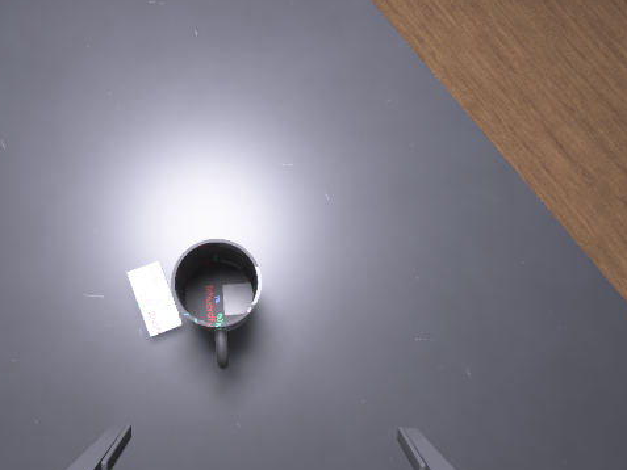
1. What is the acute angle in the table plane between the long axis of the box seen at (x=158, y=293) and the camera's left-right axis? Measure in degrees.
67
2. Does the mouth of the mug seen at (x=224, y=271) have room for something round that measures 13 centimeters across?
no
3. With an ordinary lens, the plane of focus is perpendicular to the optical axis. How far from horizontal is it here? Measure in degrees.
18
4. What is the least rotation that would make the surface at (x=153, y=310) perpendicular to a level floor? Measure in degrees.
90
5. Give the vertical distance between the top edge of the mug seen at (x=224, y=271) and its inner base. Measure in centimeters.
9
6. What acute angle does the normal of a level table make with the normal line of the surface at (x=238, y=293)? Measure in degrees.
0
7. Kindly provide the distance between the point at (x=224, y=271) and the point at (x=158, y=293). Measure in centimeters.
7
